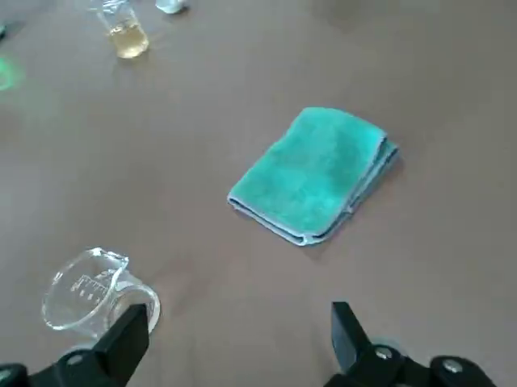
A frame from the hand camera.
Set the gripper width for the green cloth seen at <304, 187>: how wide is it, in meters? 0.142 meters
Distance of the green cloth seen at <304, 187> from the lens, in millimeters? 304 millimeters
